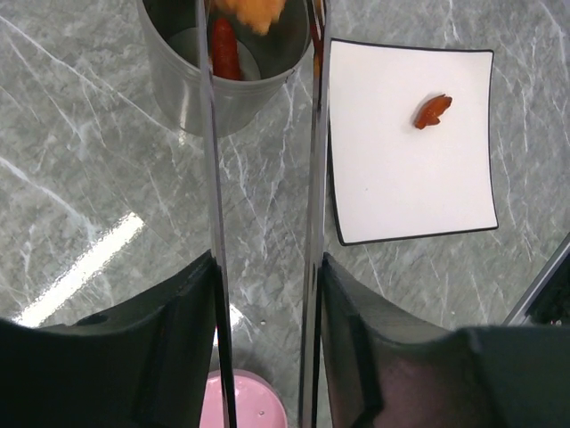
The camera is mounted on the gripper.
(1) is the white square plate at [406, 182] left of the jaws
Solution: no
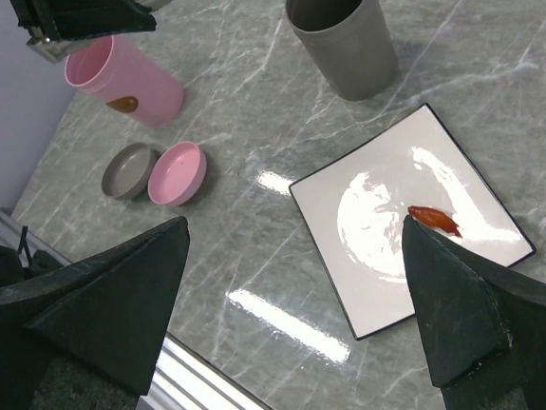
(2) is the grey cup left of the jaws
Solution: no
